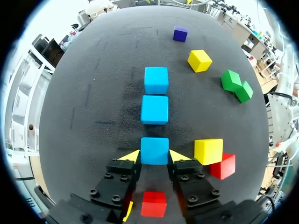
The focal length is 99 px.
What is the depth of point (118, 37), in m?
0.19
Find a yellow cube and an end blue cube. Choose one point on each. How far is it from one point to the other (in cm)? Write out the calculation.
Yellow cube: pixel (208, 150), depth ≈ 10.0 cm
End blue cube: pixel (154, 149), depth ≈ 10.1 cm
Offset in the image plane ≈ 6.6 cm
Depth offset = 10.1 - 10.0 = 0.1 cm
Total distance = sqrt(offset in the image plane^2 + depth offset^2) = sqrt(6.6^2 + 0.1^2) = 6.6 cm
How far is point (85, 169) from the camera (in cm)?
11.7
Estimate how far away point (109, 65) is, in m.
0.16
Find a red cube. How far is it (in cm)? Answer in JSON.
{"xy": [223, 166], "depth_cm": 9.4}
